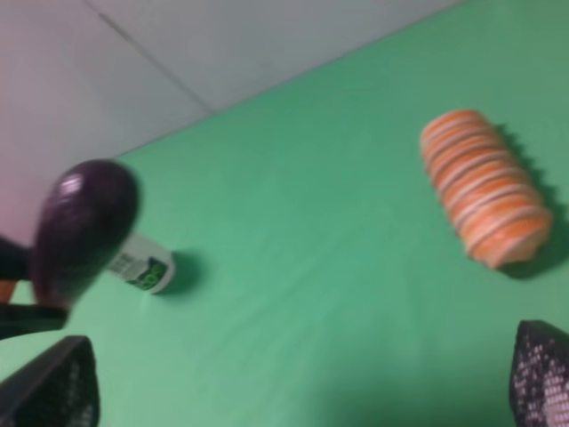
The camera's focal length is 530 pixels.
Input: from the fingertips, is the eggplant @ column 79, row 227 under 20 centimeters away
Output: Yes.
